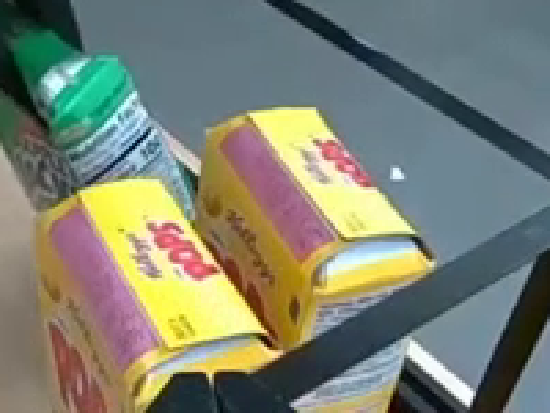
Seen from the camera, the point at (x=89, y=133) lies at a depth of 29.3 cm.
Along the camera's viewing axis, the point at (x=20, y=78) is 29.5 cm out.
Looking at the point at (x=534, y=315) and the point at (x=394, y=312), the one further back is the point at (x=534, y=315).
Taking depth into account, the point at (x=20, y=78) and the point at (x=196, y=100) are 189.7 cm apart.
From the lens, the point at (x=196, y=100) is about 217.7 cm away.
